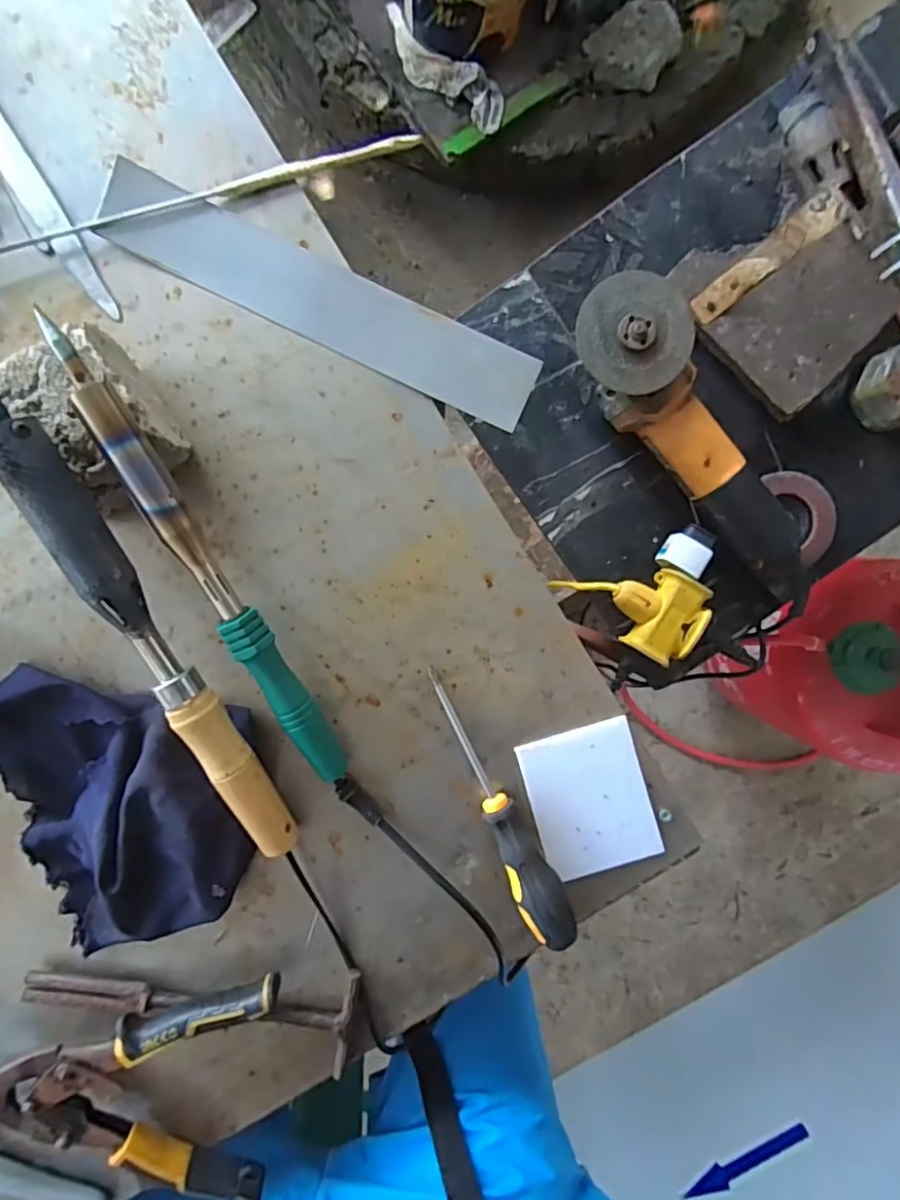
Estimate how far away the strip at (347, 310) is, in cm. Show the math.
Edges: (105, 194), (528, 400)
Physical size across the line of sight ~ 30.9 cm
Apparent size = sqrt((528 - 105)**2 + (400 - 194)**2) = 470 px
Focal length ~ 590 px
Depth = focal length * physical size / apparent size = 590 * 30.9 / 470 = 38.8 cm
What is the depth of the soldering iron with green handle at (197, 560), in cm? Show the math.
Edges: (36, 309), (341, 781)
Physical size across the line of sight ~ 33.1 cm
Apparent size = sqrt((341 - 36)**2 + (781 - 309)**2) = 562 px
Depth = focal length * physical size / apparent size = 590 * 33.1 / 562 = 34.7 cm
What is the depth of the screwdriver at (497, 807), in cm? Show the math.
Edges: (428, 672), (567, 950)
Physical size across the line of sight ~ 20.8 cm
Apparent size = sqrt((567 - 428)**2 + (950 - 672)**2) = 311 px
Depth = focal length * physical size / apparent size = 590 * 20.8 / 311 = 39.5 cm
